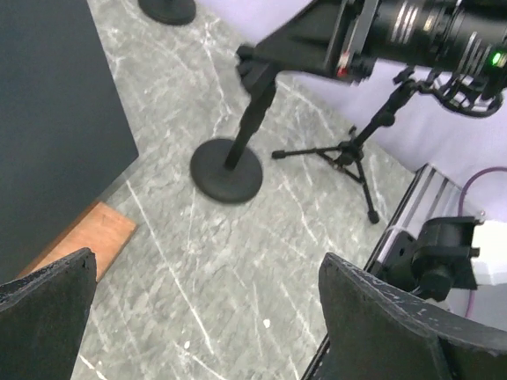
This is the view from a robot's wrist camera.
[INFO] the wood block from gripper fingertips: 338 millimeters
